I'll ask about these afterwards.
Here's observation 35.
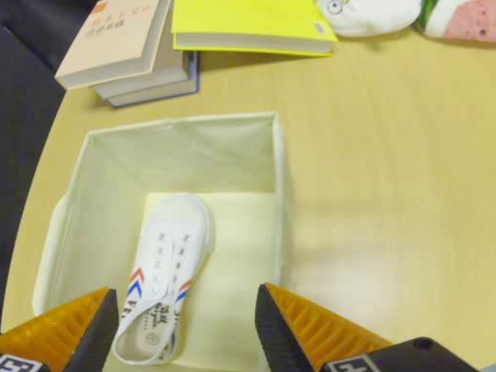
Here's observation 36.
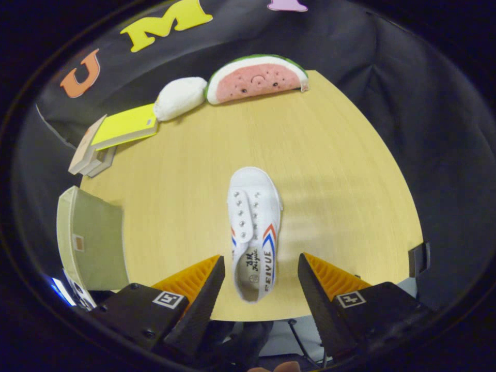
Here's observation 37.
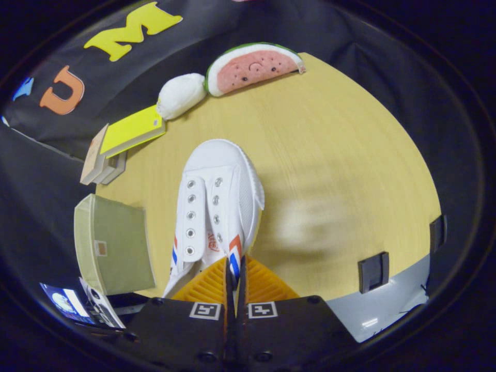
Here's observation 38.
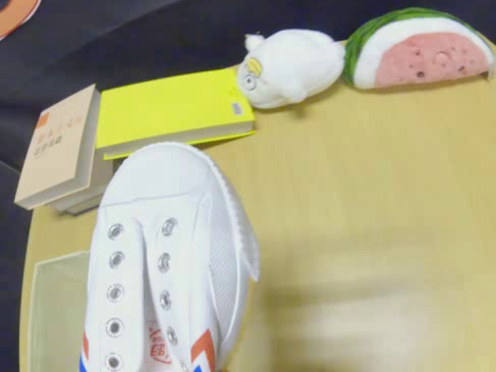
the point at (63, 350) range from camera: 30.6 cm
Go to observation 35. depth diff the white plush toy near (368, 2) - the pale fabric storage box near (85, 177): 11.5 cm
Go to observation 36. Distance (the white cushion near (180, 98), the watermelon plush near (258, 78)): 21.6 cm
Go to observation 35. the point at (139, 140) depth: 26.8 cm
